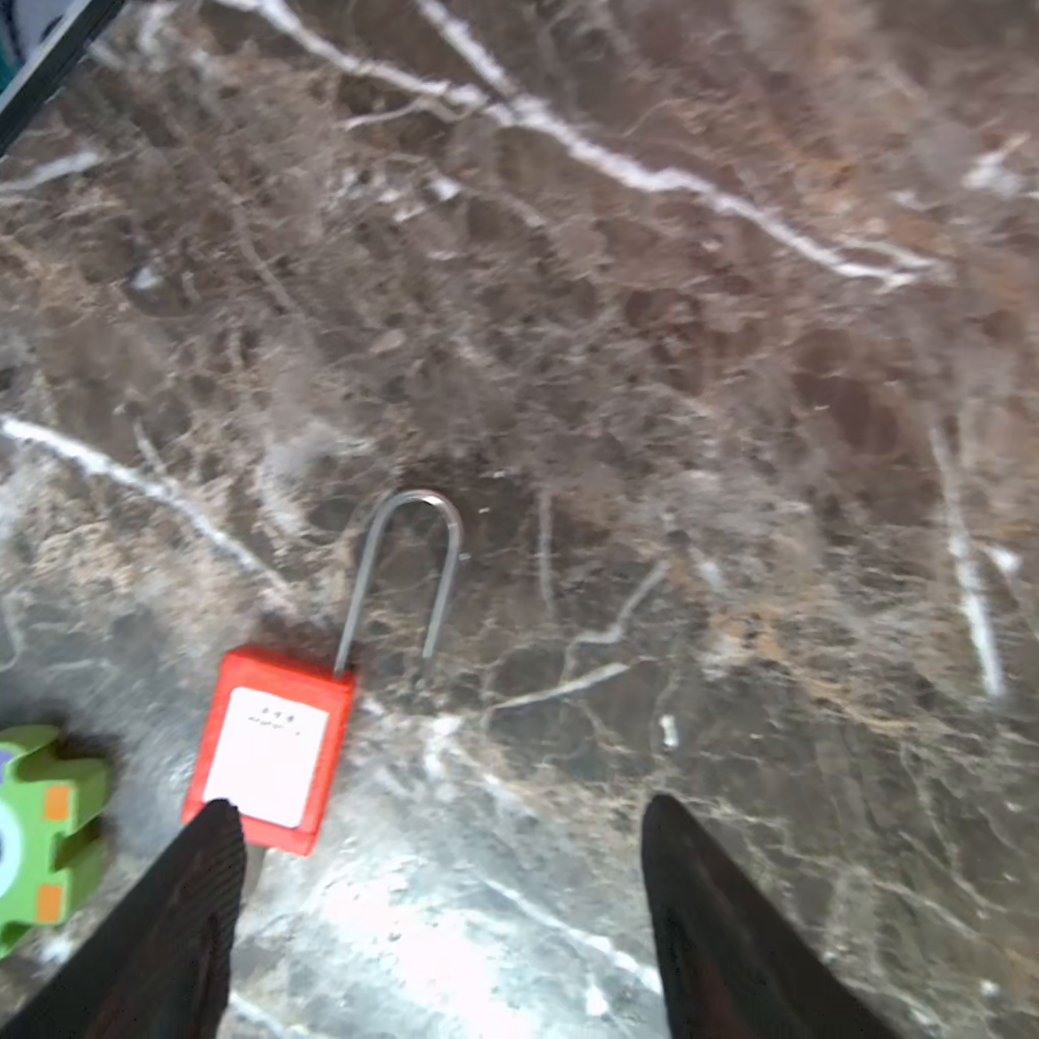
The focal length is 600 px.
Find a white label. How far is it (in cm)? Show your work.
Pixel: (272, 729)
Edge pixels: (216, 743), (313, 770)
Size in pixels = sqrt((313 - 216)^2 + (770 - 743)^2) = 101 px
Physical size: about 2.8 cm
Distance from the camera = focal length * physical size / size in pixels = 600 * 2.8 / 101 = 16.6 cm
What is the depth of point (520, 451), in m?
0.20
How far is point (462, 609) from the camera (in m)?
0.20
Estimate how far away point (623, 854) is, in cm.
18.9
